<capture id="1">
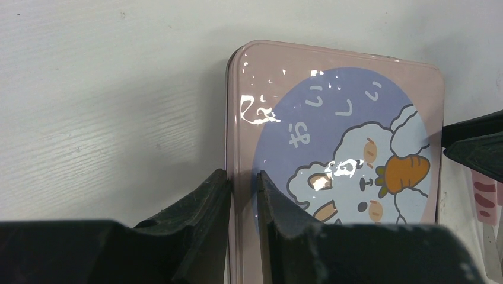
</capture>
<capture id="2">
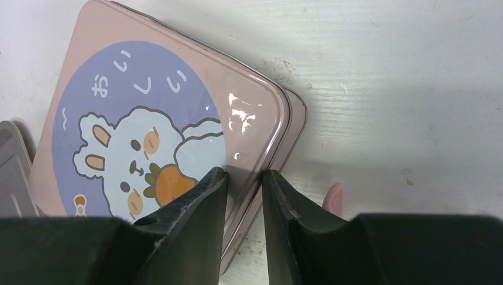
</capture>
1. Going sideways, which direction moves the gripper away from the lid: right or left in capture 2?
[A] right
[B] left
A
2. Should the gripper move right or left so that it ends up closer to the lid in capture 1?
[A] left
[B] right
B
